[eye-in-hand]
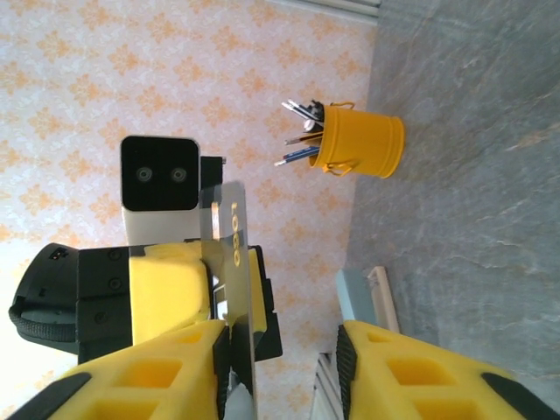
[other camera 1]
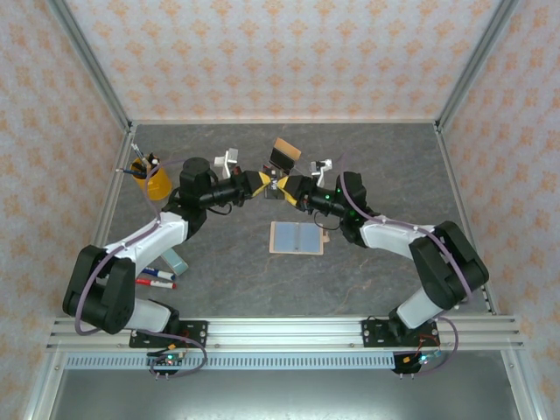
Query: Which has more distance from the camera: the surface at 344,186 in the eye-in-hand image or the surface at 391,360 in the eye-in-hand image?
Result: The surface at 344,186 in the eye-in-hand image.
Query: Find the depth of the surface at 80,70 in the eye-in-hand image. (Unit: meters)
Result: About 0.62 meters.
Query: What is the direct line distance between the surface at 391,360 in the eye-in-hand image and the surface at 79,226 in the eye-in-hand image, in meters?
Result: About 0.69 meters.
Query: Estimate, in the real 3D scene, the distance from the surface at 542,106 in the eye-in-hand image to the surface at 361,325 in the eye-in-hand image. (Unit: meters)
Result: About 0.27 meters.
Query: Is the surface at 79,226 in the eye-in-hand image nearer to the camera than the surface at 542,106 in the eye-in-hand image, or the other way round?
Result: The surface at 542,106 in the eye-in-hand image.
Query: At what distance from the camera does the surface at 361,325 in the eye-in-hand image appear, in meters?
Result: About 0.09 meters.
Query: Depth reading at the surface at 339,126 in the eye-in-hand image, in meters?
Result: About 0.46 meters.
